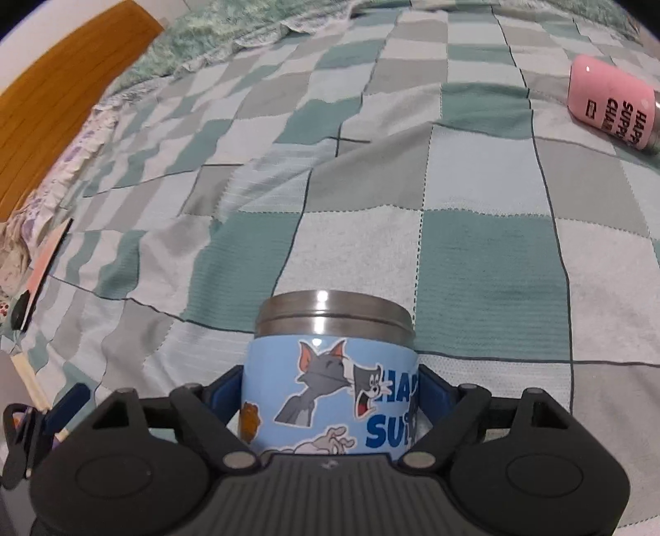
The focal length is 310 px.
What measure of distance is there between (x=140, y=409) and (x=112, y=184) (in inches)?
24.10

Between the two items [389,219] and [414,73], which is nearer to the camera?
[389,219]

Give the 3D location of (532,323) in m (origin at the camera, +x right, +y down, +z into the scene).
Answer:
(0.118, 0.016, 0.154)

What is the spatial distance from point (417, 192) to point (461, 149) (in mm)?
66

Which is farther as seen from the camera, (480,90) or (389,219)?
(480,90)

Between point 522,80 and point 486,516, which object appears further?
point 522,80

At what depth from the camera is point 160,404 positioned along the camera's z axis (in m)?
0.078

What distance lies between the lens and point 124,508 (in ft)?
0.126

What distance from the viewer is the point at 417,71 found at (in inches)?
11.84

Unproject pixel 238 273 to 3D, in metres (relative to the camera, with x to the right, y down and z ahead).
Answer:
(-0.075, -0.018, 0.235)

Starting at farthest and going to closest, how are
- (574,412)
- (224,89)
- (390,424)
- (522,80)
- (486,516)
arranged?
(224,89)
(522,80)
(574,412)
(390,424)
(486,516)

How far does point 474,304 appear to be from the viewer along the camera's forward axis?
171mm

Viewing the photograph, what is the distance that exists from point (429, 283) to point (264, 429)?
13.3 centimetres

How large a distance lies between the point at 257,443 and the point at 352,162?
0.228 m

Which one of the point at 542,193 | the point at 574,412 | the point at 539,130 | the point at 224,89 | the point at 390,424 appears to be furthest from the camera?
the point at 224,89

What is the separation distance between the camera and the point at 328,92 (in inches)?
12.97

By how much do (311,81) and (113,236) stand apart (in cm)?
35.9

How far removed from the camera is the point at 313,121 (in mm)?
301

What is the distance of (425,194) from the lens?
0.712 feet

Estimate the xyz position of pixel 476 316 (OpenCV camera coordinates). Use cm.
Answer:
(8.5, 1.2, 16.8)

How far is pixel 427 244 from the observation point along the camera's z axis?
0.650 feet

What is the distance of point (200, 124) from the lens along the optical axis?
1.362ft

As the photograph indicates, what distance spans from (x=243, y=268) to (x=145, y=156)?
1.404 feet
